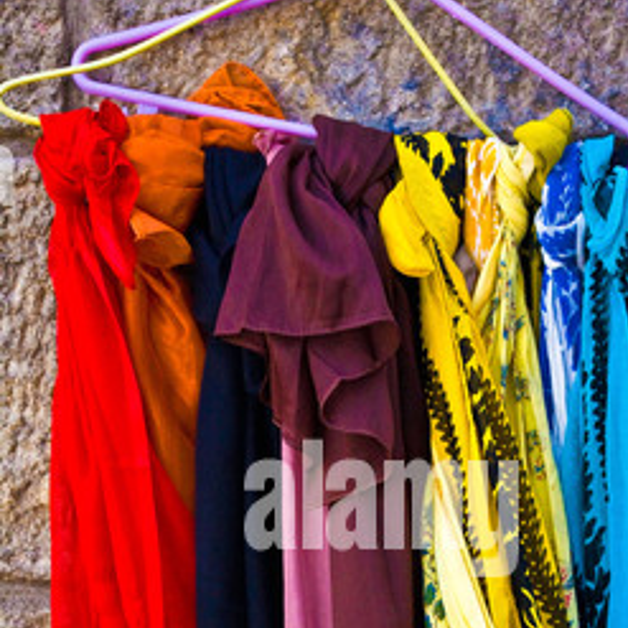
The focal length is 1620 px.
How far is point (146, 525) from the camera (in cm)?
113.0
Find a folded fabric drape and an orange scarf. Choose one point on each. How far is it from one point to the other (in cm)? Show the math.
Folded fabric drape: pixel (347, 601), depth ≈ 109.8 cm
Orange scarf: pixel (174, 260), depth ≈ 113.0 cm
Gap across the image ≈ 26.6 cm
Depth gap = 113.0 - 109.8 = 3.2 cm
Distance = √(gap across the image² + depth gap²) = √(26.6² + 3.2²) = 26.8 cm
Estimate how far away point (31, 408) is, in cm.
126.1
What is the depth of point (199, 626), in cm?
112.4
